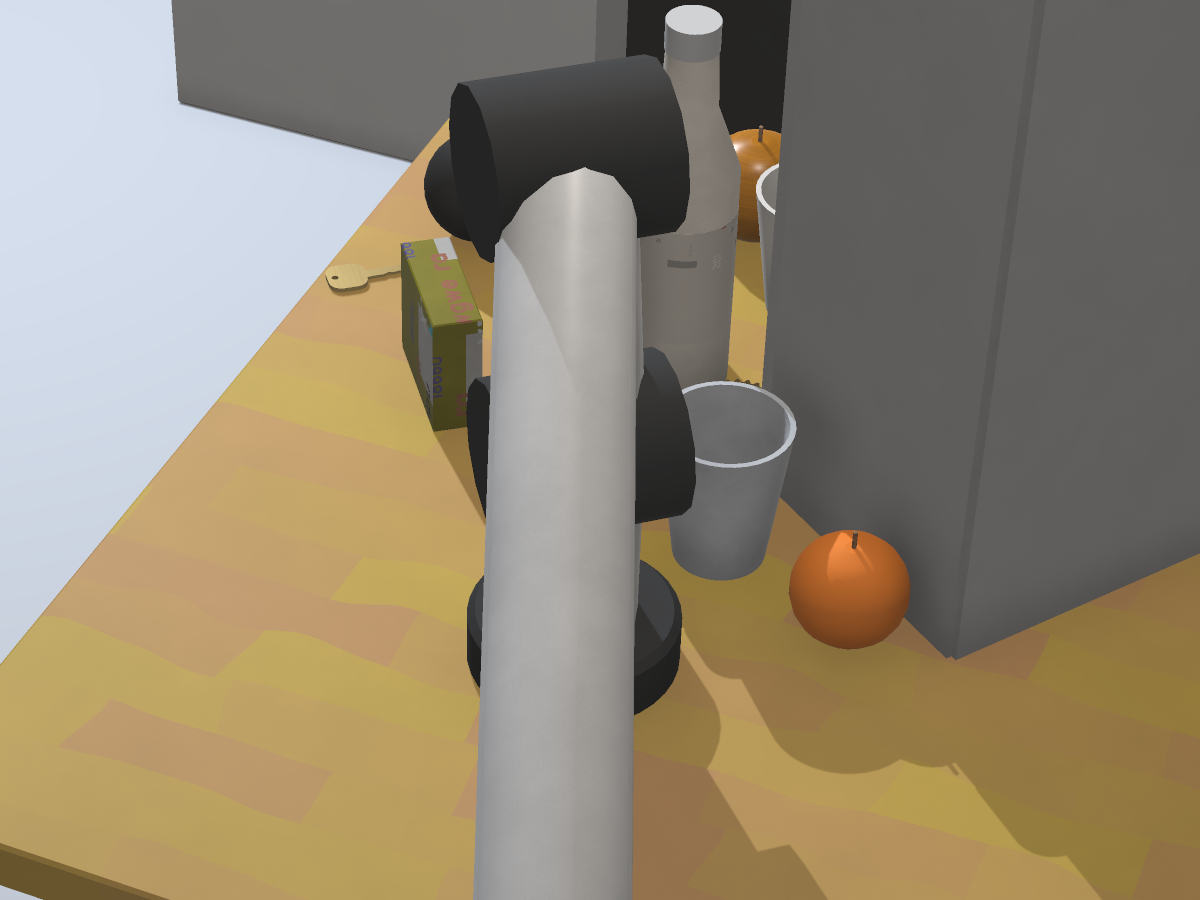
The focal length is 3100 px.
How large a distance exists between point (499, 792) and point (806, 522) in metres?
0.464

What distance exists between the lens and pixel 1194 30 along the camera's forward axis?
1408 millimetres

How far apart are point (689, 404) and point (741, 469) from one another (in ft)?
0.215

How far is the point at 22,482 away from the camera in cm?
309.0

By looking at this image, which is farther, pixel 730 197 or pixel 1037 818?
pixel 730 197

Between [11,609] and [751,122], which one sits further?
[11,609]

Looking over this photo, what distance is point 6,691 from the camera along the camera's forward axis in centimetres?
155.0

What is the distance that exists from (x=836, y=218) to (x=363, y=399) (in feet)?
1.087

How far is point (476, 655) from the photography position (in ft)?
5.072

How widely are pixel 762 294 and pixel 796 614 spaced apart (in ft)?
1.000

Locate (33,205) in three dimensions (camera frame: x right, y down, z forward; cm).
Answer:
(-63.2, -27.3, 346.2)

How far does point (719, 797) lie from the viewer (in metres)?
1.506

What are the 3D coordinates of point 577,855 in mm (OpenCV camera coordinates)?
(-9, 159, 1219)

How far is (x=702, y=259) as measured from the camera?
168.6 centimetres

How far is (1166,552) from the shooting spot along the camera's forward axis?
64.52 inches

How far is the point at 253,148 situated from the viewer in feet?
11.686

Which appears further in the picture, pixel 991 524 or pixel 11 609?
pixel 11 609
